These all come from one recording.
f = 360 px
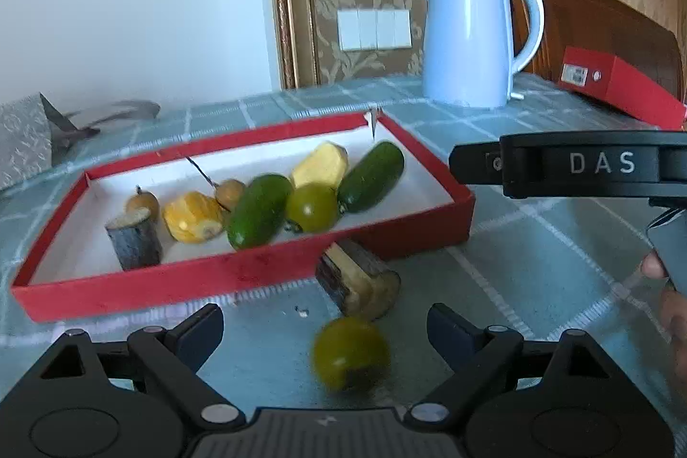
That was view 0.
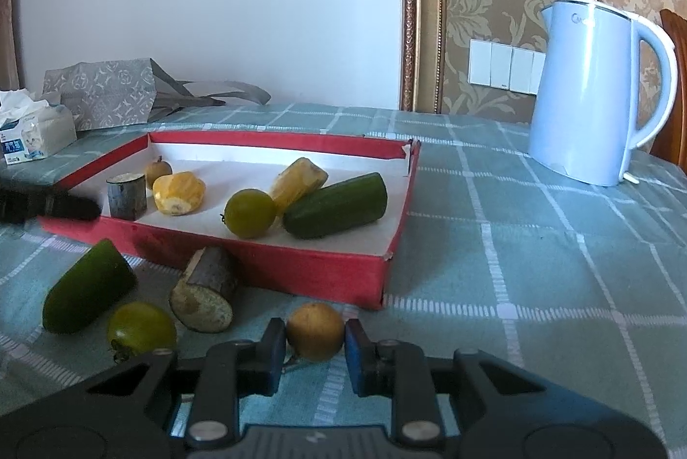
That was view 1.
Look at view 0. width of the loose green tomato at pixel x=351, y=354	3.4 centimetres.
